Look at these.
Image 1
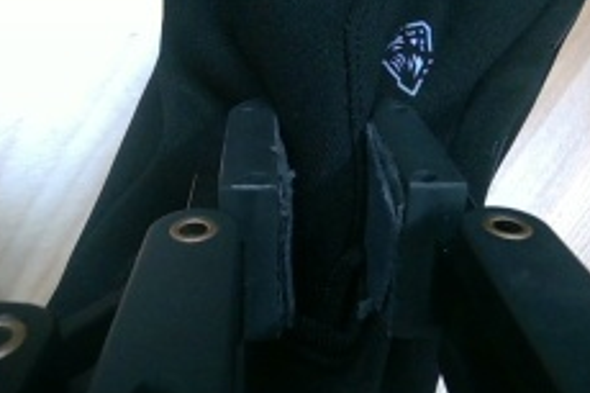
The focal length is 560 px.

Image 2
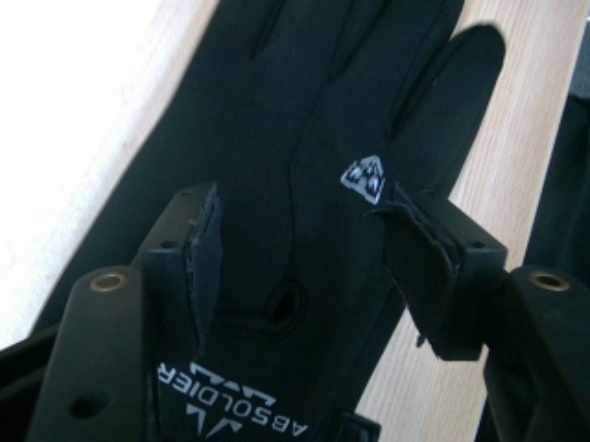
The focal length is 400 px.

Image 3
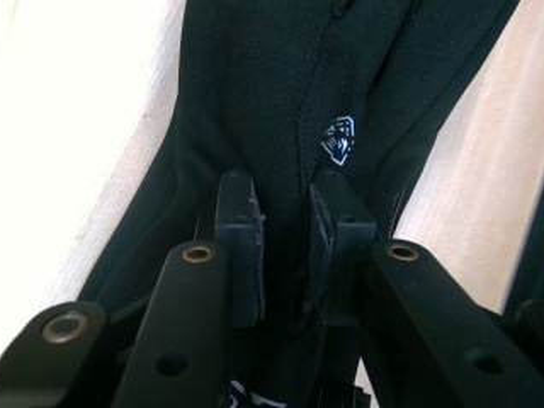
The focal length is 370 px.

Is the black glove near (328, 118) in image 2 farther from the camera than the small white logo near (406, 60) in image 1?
Yep
